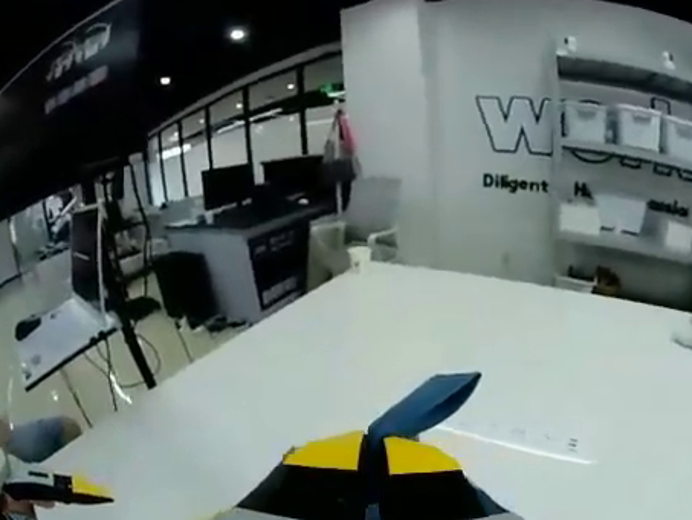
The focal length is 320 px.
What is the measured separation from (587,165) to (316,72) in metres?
2.987

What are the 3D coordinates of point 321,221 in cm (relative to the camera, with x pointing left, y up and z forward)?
(18.8, 30.1, 248.4)

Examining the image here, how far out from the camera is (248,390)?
52.9 cm

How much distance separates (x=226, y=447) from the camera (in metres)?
0.398

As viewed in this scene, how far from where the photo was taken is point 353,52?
2333mm

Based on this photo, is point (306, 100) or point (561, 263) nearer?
point (561, 263)

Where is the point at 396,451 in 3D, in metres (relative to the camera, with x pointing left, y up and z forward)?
(-0.016, -0.061, 0.089)

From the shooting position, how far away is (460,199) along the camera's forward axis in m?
2.474

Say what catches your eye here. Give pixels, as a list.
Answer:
- desks [254,213]

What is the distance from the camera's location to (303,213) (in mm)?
2477

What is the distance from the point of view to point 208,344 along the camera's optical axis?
2094mm

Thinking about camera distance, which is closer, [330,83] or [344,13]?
[344,13]

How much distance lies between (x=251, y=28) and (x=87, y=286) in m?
4.142

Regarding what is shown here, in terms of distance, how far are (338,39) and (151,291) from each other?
3424 mm

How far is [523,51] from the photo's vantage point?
181.6 cm

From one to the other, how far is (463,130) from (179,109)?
15.209 ft

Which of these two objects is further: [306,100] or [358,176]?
[306,100]

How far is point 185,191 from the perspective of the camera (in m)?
5.355
